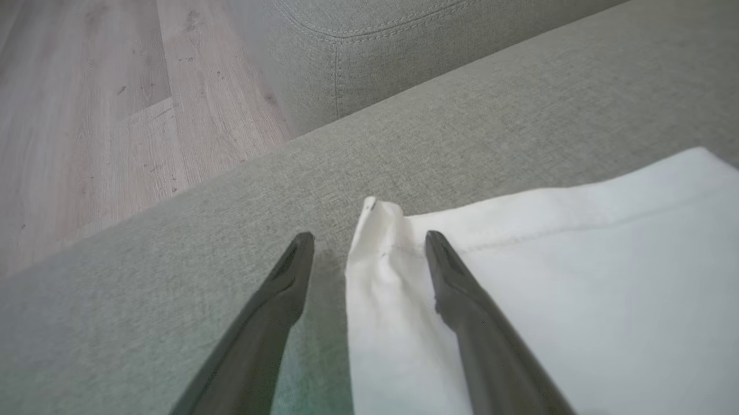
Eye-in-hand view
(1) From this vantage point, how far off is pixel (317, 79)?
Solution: About 26 centimetres.
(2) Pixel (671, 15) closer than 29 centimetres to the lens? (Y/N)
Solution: Y.
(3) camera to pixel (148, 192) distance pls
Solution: About 62 centimetres.
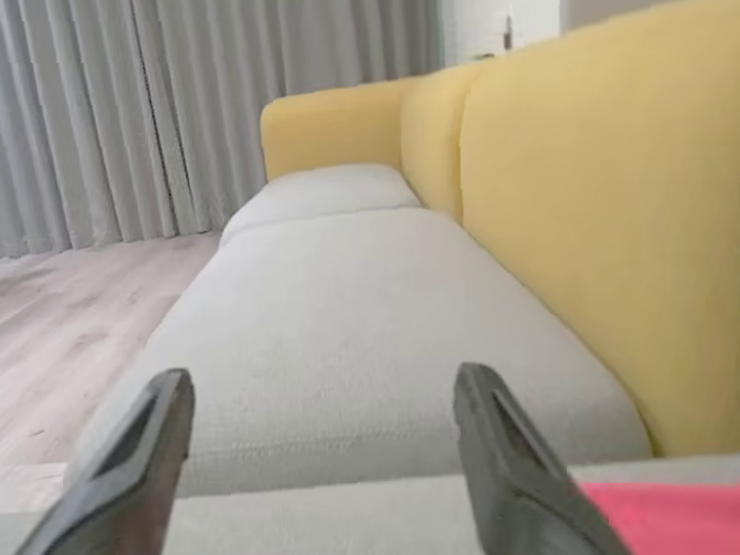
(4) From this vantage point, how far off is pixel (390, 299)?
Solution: About 84 centimetres.
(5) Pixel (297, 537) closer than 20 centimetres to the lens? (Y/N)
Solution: N.
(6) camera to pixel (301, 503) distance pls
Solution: About 41 centimetres.
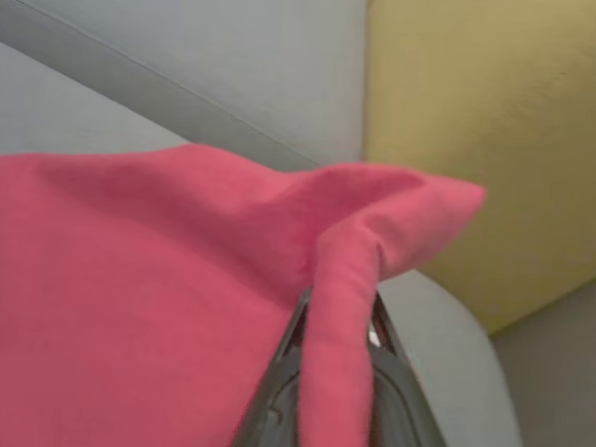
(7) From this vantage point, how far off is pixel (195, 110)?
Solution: About 47 centimetres.
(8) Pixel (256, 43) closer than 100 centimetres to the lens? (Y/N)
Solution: Y.
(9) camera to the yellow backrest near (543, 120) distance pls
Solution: About 37 centimetres.
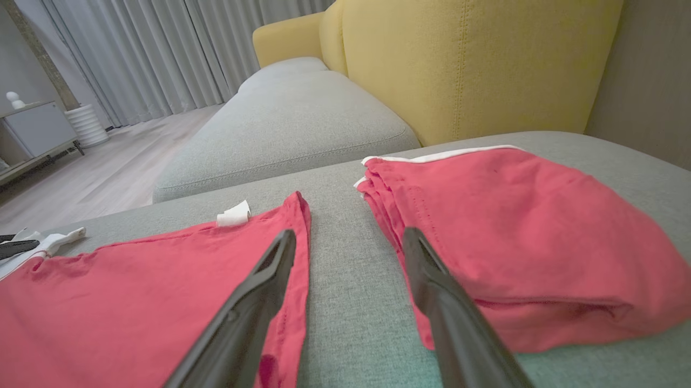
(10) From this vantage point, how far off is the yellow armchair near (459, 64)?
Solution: About 43 centimetres.
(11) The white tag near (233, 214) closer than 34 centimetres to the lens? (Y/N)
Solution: Y.
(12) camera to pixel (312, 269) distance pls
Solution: About 18 centimetres.
